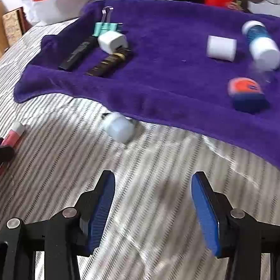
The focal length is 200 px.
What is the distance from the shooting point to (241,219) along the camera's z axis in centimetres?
7.0

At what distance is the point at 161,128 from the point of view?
0.607 feet

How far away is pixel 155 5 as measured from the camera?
0.269 metres

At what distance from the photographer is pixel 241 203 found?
5.43 inches

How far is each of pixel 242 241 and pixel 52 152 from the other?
0.189 meters

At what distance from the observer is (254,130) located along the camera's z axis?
0.135 metres

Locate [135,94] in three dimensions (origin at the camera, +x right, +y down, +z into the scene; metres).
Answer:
(-0.005, -0.040, 0.167)

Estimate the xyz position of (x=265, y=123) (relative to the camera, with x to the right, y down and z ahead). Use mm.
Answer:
(98, -12, 128)

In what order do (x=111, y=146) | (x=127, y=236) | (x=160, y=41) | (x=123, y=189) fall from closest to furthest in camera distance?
(x=127, y=236) → (x=123, y=189) → (x=111, y=146) → (x=160, y=41)

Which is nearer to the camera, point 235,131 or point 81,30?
point 235,131

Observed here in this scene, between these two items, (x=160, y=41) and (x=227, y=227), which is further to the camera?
(x=160, y=41)

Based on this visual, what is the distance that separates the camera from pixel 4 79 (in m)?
0.298

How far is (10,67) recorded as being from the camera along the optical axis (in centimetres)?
31.6

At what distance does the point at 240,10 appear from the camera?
0.232 meters

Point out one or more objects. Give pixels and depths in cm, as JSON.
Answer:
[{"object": "white cap", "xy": [119, 126], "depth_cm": 17.2}]

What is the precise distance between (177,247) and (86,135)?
0.137 meters

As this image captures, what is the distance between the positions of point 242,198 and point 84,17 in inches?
13.63

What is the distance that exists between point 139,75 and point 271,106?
0.505 ft
